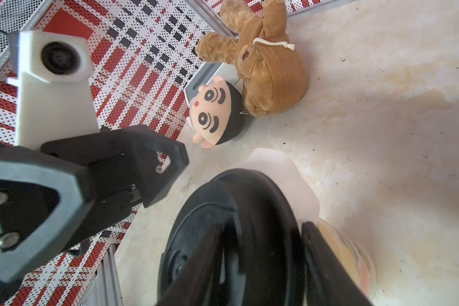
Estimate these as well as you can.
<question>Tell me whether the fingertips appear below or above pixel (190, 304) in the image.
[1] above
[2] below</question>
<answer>1</answer>
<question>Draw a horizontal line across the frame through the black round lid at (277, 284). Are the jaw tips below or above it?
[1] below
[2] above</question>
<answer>2</answer>
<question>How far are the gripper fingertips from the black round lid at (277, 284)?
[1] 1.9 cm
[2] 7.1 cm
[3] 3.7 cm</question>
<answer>1</answer>
